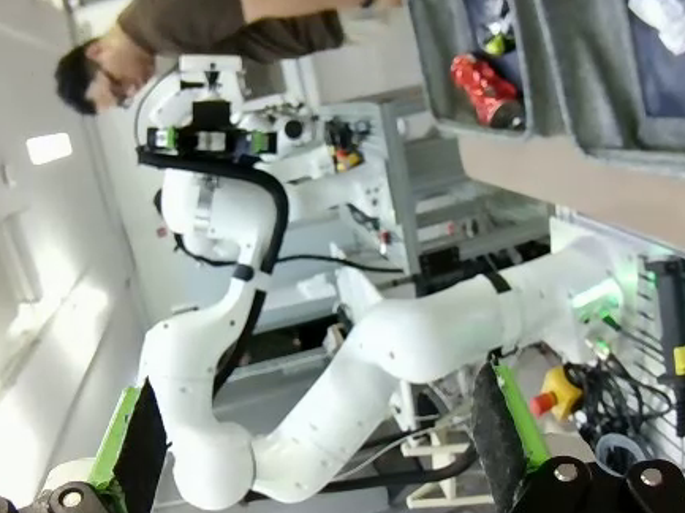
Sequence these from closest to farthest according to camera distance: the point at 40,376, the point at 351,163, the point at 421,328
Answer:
the point at 421,328 < the point at 351,163 < the point at 40,376

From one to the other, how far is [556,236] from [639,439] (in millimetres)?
378

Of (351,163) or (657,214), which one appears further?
(351,163)

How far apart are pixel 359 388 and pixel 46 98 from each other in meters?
4.167

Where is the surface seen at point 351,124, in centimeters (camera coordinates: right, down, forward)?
(3.9, -48.2, 208.0)

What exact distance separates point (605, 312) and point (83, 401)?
328.7 centimetres

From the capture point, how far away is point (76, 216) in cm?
414.5

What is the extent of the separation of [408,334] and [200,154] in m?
0.351

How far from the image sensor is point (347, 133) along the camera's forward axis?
7.067ft

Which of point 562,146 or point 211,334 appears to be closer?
point 562,146

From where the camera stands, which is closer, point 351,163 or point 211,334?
point 211,334

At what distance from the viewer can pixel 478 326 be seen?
787mm

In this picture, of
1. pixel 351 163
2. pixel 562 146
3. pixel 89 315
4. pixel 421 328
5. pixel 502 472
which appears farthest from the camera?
pixel 89 315

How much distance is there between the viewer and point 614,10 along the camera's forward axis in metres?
0.465

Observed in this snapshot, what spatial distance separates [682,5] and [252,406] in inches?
204.65

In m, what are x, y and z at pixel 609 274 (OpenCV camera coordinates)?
(0.412, 0.030, 0.825)

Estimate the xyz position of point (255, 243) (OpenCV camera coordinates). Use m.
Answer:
(-0.123, -0.019, 0.814)

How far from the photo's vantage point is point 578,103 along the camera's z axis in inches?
19.36

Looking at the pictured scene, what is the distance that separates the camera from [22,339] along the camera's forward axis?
2673 millimetres

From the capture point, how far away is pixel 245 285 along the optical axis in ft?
2.707

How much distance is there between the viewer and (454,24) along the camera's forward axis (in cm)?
80.2

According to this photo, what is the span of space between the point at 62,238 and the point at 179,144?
349.2 cm

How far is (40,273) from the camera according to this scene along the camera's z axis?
312.7 centimetres
